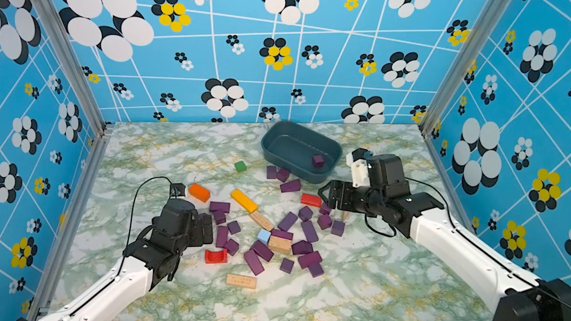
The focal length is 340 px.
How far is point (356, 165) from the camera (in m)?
0.793
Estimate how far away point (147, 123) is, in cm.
124.1
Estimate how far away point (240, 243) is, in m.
0.944
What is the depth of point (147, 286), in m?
0.578
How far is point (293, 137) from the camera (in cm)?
118.2
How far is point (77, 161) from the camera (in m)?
1.143
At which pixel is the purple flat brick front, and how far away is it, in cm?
(304, 260), 91.7 cm
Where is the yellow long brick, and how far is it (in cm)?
(244, 201), 103.0 cm
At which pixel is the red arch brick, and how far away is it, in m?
(210, 257), 0.898 m
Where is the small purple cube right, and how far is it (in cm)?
(315, 269), 89.4 cm
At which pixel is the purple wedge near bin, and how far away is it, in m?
(294, 185), 1.071 m
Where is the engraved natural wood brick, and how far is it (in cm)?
(259, 220), 97.6 cm
